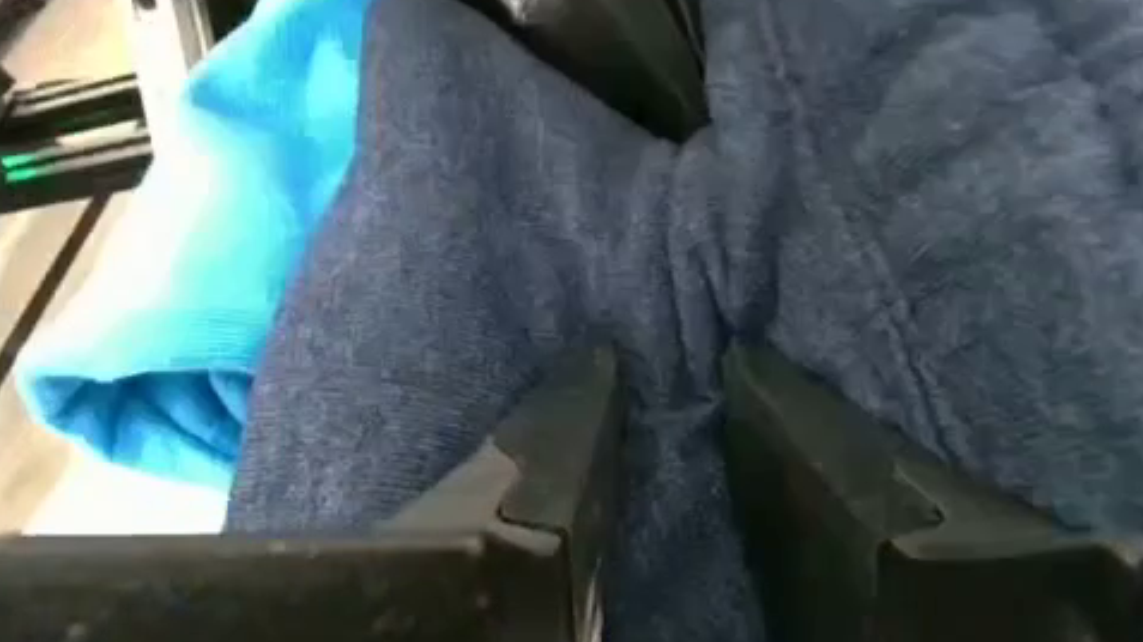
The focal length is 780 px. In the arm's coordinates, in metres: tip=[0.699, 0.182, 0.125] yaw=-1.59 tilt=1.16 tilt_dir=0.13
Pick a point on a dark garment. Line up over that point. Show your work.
Dark garment: at (669, 324)
Spot straight below the gripper: (667, 377)
Gap right in the image ~ 0.003 m
Gap up in the image ~ 0.001 m
Image right, in the arm's axes = (cos(yaw), sin(yaw)) = (cos(-1.59), sin(-1.59)) = (-0.019, -1.000)
Image up, in the arm's axes = (-sin(yaw), cos(yaw)) = (1.000, -0.019)
Move = gap right * image right + gap up * image up = 0.003 * (-0.019, -1.000) + 0.001 * (1.000, -0.019) = (0.001, -0.003) m
New position = tip + move = (0.699, 0.182) + (0.001, -0.003) = (0.700, 0.179) m
Length of the move = sqrt(0.001**2 + (-0.003)**2) = 0.003 m
Lined up before the move (within 0.02 m)? 0.003 < 0.02, so yes
